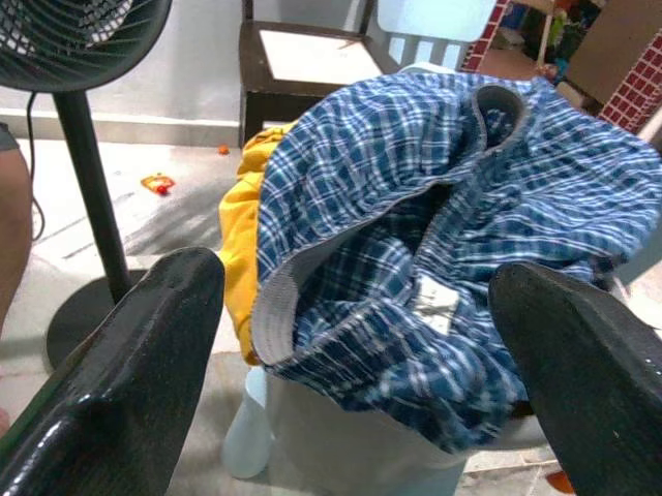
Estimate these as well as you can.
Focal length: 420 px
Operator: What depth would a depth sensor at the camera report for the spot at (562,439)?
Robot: Around 7.8 centimeters.
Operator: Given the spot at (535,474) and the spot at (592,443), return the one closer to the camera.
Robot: the spot at (592,443)
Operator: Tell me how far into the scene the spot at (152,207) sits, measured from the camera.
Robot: 112.0 centimeters.
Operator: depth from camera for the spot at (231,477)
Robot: The spot at (231,477) sits about 73.0 centimeters away.
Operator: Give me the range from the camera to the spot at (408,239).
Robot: 30.3 centimeters or so.
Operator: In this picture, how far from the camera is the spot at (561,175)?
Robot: Maybe 44.1 centimeters.
